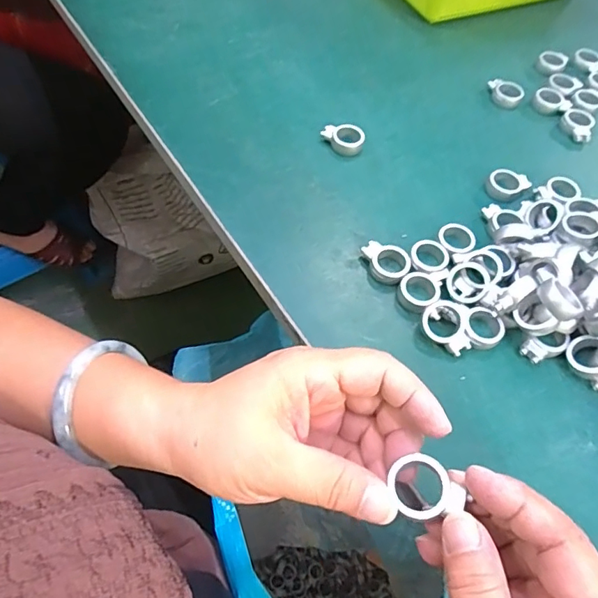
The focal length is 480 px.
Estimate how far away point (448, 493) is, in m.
0.195
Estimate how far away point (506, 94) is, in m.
0.425
